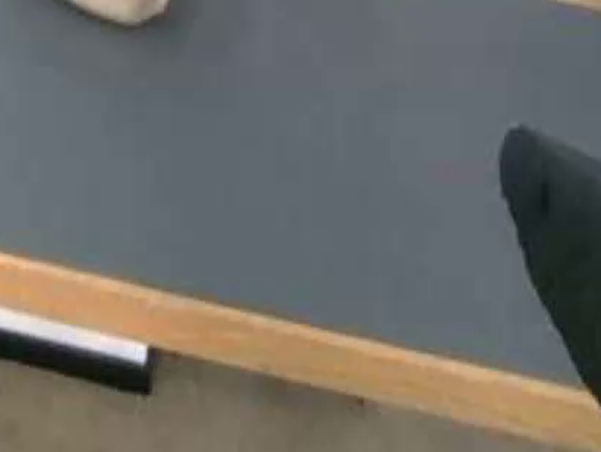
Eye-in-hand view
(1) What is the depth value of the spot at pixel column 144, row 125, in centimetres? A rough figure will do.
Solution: 40 centimetres
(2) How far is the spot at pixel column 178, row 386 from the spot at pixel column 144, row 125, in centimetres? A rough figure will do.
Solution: 95 centimetres
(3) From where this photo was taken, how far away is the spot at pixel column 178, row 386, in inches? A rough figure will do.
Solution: 51 inches
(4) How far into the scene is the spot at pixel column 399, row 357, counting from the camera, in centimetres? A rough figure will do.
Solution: 34 centimetres
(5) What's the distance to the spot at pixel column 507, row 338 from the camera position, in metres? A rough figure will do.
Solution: 0.36 metres
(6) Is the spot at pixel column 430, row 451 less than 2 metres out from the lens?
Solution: yes
